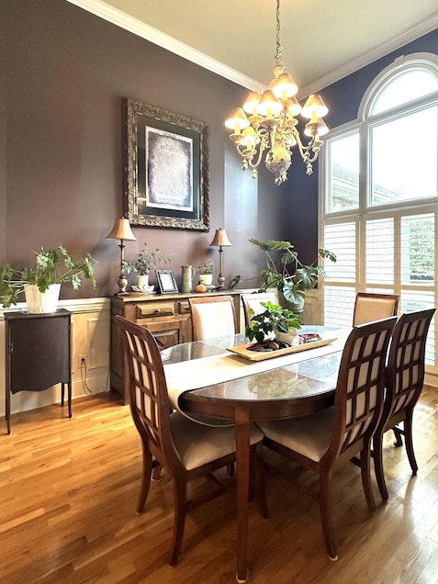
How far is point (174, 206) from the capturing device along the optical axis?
3.68 meters

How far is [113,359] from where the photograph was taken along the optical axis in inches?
133

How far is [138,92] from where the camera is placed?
3.39 metres

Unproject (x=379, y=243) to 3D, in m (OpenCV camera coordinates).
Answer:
(1.94, -0.59, 3.68)

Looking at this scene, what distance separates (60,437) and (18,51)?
10.6 feet

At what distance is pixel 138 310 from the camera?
122 inches

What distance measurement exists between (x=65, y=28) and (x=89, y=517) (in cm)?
389

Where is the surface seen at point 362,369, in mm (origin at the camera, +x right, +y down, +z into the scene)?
(662, 348, 1453)

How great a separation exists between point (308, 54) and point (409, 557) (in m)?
4.65

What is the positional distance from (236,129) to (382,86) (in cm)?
267

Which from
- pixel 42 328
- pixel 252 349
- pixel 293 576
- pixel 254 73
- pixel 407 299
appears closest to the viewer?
pixel 293 576

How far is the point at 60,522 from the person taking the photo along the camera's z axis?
5.84 ft

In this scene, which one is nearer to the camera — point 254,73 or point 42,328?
point 42,328

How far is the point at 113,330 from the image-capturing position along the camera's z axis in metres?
3.35

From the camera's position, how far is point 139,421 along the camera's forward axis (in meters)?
1.71

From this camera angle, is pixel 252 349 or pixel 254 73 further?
pixel 254 73

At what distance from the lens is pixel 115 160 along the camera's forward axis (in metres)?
3.33

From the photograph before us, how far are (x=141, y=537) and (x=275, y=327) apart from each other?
1.23m

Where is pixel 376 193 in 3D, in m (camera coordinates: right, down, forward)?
(1.95, -1.23, 3.73)

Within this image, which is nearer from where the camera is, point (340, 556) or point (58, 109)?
point (340, 556)

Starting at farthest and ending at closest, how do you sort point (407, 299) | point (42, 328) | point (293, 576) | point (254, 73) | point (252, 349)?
point (254, 73), point (407, 299), point (42, 328), point (252, 349), point (293, 576)

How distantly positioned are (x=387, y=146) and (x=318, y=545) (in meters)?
3.90

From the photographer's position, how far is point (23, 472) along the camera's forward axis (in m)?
2.20
